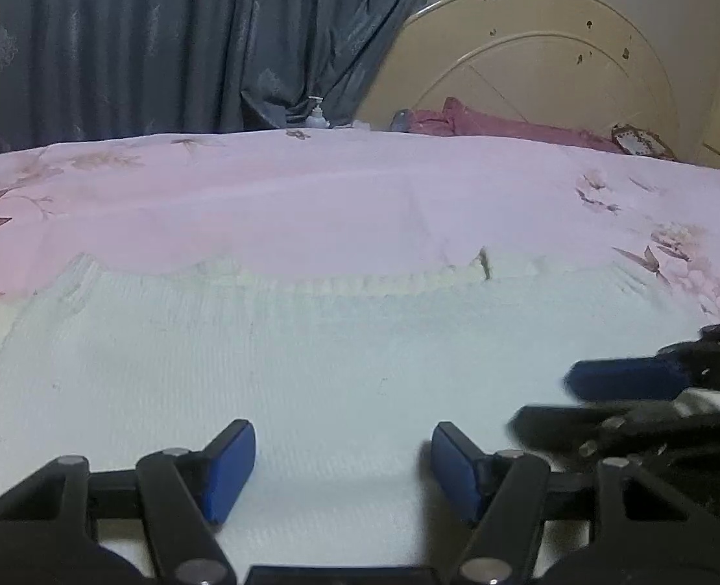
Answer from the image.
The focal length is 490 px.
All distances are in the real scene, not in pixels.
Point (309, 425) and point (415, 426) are 4.0 cm apart.
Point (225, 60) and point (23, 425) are 137.5 cm apart.
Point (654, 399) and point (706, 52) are 270.3 cm apart.
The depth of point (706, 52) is 180.5 cm.
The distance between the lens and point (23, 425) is 14.0 cm.
